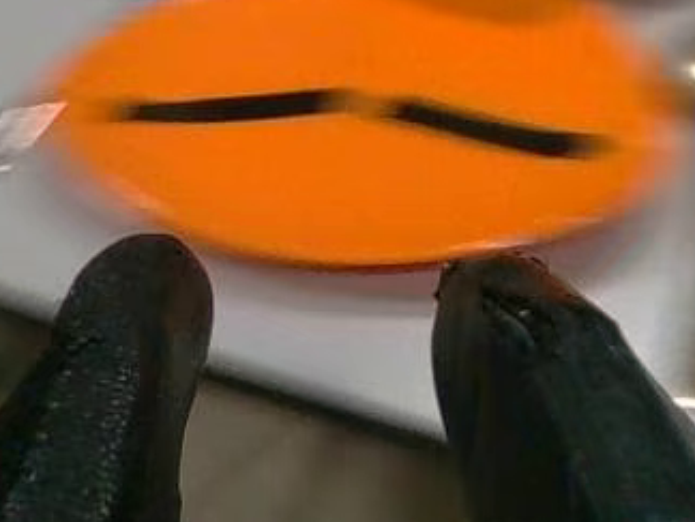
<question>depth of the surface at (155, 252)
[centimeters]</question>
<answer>Maybe 8.5cm.</answer>
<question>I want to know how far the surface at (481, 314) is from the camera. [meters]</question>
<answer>Roughly 0.085m.</answer>
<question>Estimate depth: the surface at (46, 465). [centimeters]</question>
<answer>Close to 6.0cm.</answer>
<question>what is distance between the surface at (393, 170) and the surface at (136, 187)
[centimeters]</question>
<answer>My estimate is 8.8cm.</answer>
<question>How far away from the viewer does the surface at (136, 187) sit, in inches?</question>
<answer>Around 11.4in.</answer>
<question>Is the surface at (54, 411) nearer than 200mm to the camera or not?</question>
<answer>Yes.</answer>
